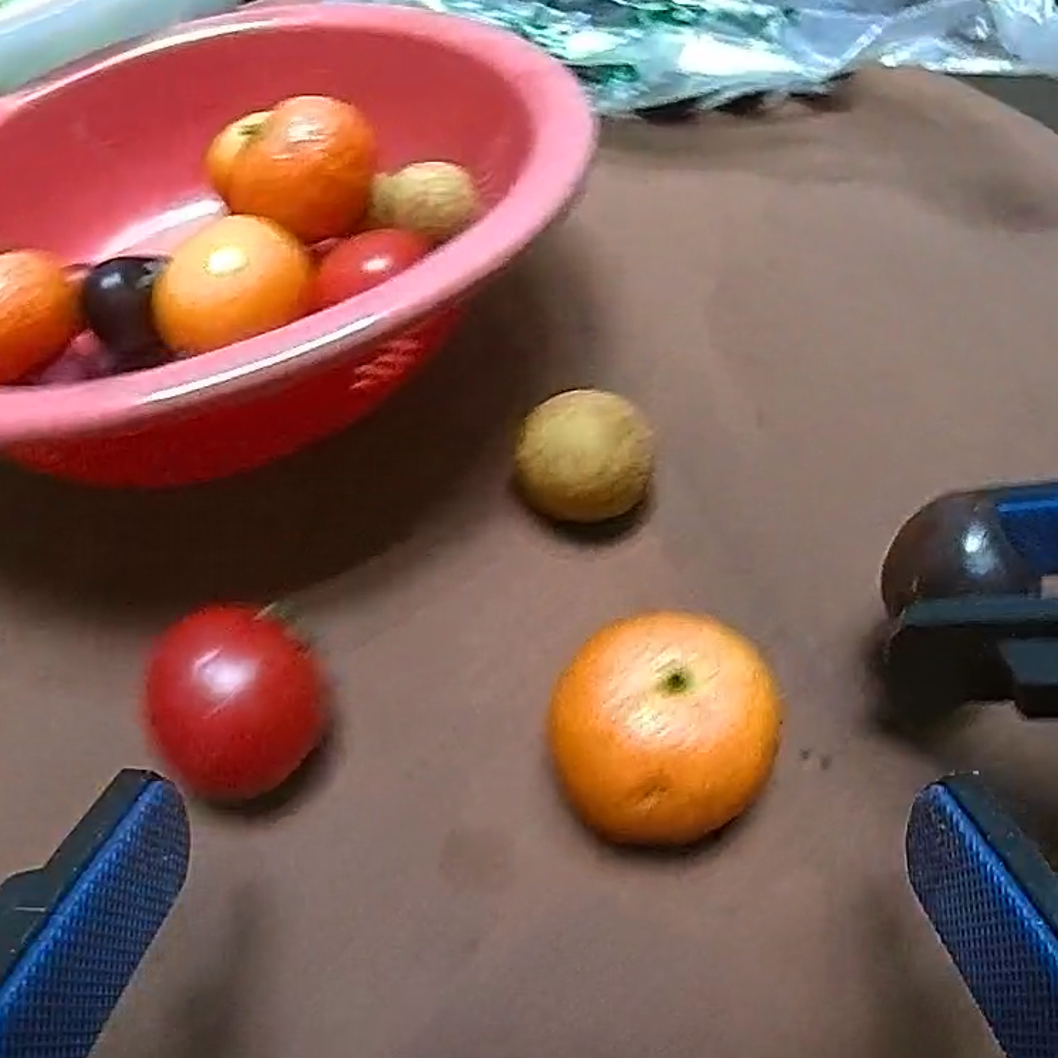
**Question:** closest to cam between the red tomato @ <236, 696> and the tan round fruit @ <584, 446>?
**Answer:** red tomato

**Question:** How much jaw opening does the tan round fruit @ <584, 446> require (centimeters)? Roughly is fine.
**Answer:** 3

**Question:** If I drew a straight line from the tan round fruit @ <584, 446> to the red tomato @ <236, 696>, how long would it be (centimeters)? Roughly is fine.
**Answer:** 8

**Question:** What's the depth of the red bowl in this frame (centimeters)? Roughly is fine.
**Answer:** 23

